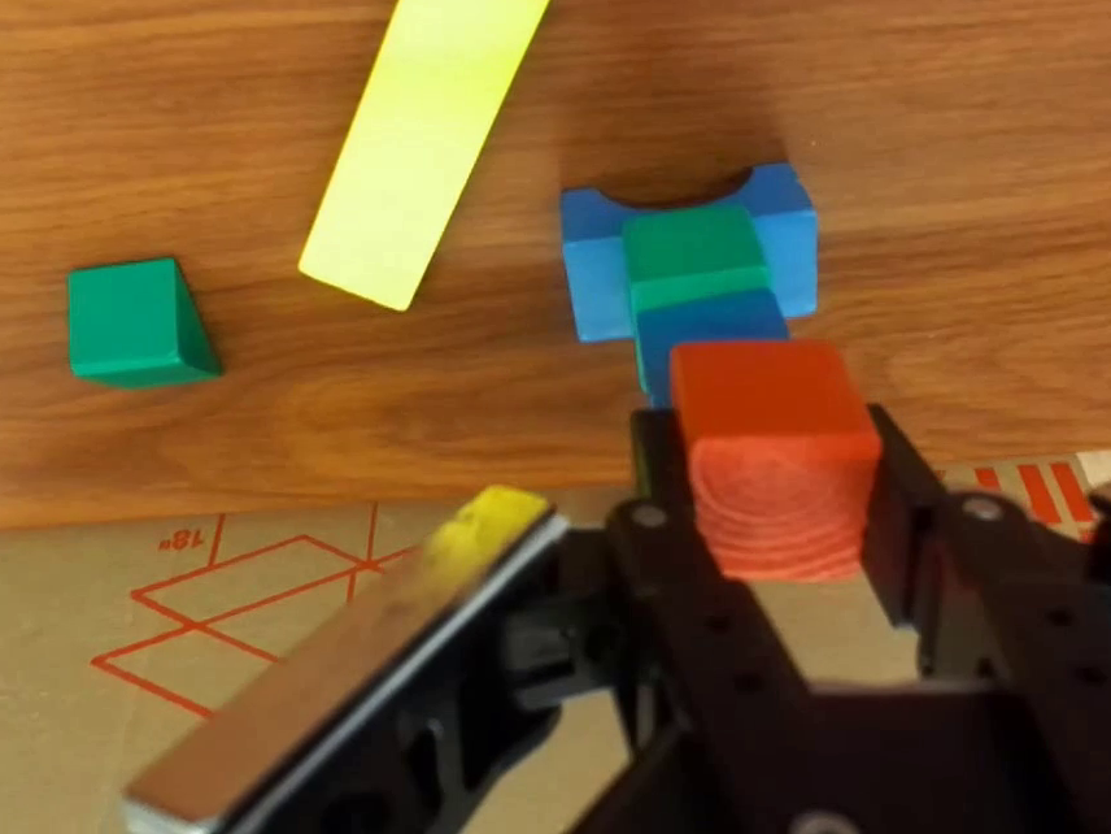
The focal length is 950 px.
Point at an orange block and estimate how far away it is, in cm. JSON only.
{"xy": [769, 403], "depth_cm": 15.7}
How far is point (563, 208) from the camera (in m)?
0.242
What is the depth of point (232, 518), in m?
0.324
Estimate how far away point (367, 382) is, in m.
0.282
